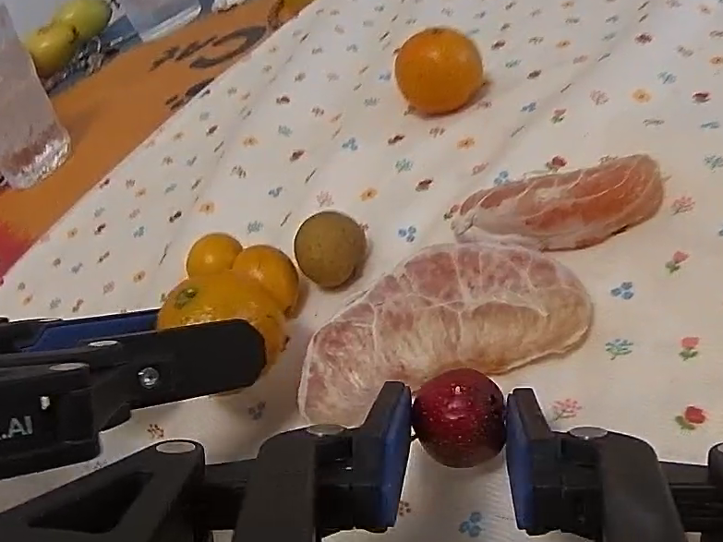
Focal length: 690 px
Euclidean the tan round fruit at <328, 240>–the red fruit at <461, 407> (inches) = 4.7
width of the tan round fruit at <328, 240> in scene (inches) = 1.0
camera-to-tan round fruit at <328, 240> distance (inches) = 9.4
